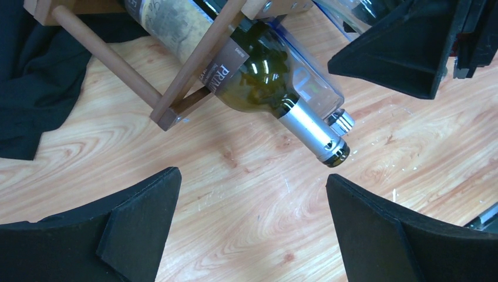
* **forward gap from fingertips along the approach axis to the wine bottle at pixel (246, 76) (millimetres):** 83
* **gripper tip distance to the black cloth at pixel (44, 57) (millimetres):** 290
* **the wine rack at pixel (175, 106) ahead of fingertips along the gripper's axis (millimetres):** 60
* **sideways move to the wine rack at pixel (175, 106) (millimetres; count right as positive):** -59
